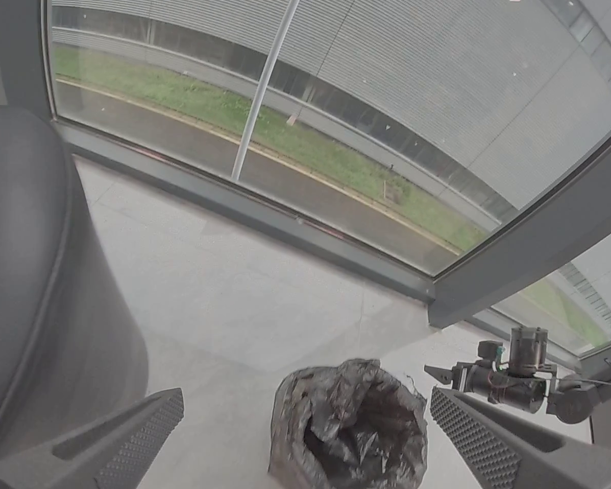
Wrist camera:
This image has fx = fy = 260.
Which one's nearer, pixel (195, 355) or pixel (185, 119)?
pixel (195, 355)
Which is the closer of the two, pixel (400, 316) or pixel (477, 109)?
pixel (477, 109)
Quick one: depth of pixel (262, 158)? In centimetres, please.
65.4 cm
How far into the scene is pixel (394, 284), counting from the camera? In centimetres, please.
80.0 cm
